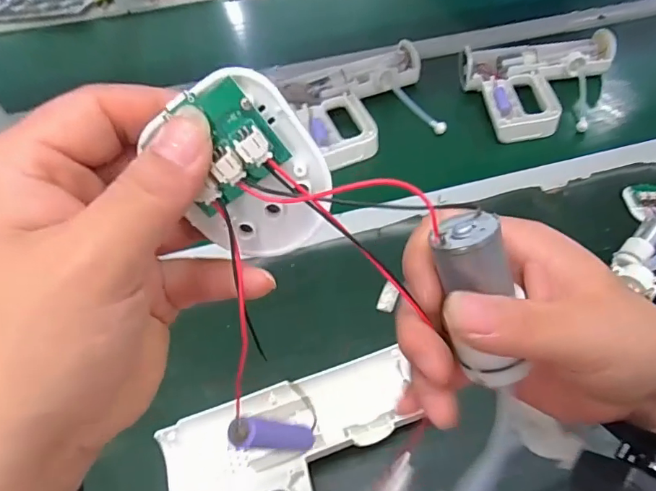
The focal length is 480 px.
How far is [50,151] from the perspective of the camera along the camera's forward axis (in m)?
0.142

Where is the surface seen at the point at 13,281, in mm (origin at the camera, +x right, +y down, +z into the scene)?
(-71, 9, 122)

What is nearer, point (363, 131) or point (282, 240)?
point (282, 240)

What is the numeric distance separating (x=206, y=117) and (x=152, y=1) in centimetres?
97.3

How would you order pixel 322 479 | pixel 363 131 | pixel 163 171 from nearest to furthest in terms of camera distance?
pixel 163 171, pixel 322 479, pixel 363 131

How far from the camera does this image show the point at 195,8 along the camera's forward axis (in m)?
0.996

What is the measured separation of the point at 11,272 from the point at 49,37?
103.6 centimetres

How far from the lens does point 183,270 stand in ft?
0.579

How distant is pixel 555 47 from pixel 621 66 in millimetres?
631

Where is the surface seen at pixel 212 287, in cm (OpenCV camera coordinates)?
(-3.9, 1.5, 17.3)

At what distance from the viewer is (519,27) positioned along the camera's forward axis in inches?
33.92

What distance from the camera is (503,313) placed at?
139 mm

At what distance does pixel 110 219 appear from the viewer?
13.2 centimetres

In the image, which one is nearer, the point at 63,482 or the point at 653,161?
the point at 63,482

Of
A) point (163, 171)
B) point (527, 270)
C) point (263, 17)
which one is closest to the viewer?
point (163, 171)

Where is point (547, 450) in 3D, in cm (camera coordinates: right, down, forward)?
(11.0, 10.2, 22.1)

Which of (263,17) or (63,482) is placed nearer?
(63,482)

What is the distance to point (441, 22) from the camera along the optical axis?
4.039 feet

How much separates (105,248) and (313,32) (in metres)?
0.978

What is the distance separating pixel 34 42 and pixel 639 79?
126.8cm

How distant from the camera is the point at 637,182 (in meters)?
0.533

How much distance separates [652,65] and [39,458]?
132.8cm

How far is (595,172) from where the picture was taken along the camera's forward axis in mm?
532
